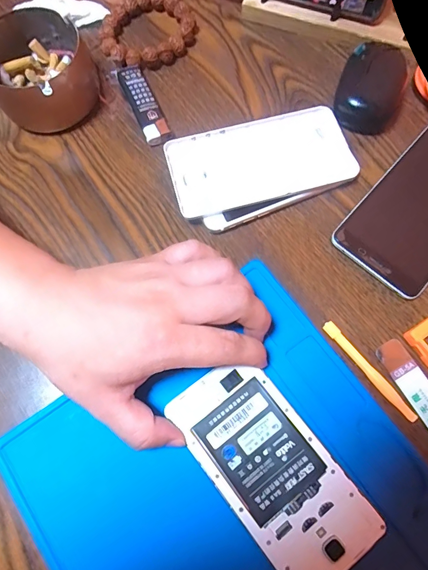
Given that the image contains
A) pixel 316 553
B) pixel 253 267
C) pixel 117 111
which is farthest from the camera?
pixel 117 111

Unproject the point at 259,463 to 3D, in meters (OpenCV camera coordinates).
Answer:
(0.030, 0.116, 0.239)

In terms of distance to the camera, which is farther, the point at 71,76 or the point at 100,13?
the point at 100,13

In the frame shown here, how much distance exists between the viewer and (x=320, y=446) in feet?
0.784

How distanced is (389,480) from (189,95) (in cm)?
34.6

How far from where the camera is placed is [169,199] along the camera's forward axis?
1.002 feet

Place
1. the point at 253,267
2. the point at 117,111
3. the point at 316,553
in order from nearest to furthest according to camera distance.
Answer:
the point at 316,553 < the point at 253,267 < the point at 117,111

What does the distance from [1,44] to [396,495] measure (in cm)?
45.8

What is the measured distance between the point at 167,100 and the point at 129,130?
0.046 metres

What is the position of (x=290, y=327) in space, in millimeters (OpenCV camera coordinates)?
(55, 31, 270)

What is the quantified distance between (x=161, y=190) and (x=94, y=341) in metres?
0.149

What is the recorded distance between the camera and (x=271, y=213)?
297 millimetres

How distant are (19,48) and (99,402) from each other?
0.314 meters

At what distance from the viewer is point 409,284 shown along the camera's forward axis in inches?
10.79

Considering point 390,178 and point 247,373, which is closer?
point 247,373

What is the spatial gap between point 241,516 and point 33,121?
349 mm

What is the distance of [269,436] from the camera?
0.244 metres

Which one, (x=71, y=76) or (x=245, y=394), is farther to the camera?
(x=71, y=76)

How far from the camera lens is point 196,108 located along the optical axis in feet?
1.091

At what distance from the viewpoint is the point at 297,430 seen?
0.243 m

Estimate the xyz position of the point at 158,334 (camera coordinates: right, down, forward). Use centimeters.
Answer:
(-3.2, 2.8, 21.0)

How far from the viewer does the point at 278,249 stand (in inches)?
11.38

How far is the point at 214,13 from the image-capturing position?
0.368 m
